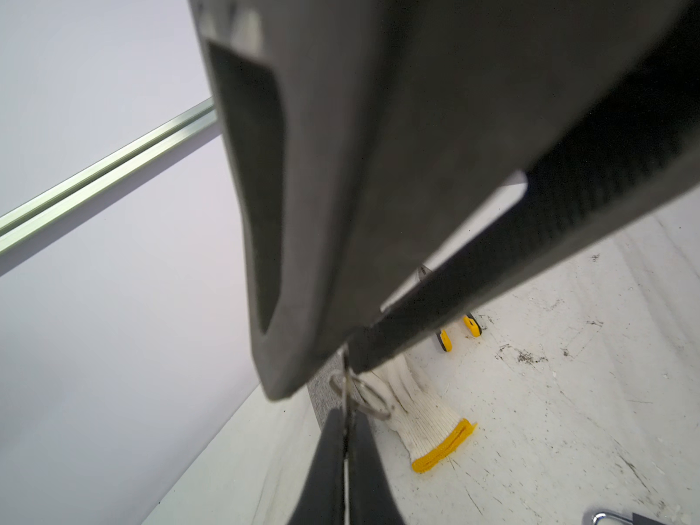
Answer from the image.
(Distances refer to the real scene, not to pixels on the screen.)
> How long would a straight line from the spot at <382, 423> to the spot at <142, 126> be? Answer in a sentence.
As the crow flies, the spot at <382, 423> to the spot at <142, 126> is 50.2 centimetres.
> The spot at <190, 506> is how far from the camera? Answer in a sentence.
The range from the camera to the spot at <190, 506> is 40.8 centimetres.
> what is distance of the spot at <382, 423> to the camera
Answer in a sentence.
From where the picture was taken, the spot at <382, 423> is about 34.8 centimetres away.
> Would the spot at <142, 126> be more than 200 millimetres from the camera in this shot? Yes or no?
yes
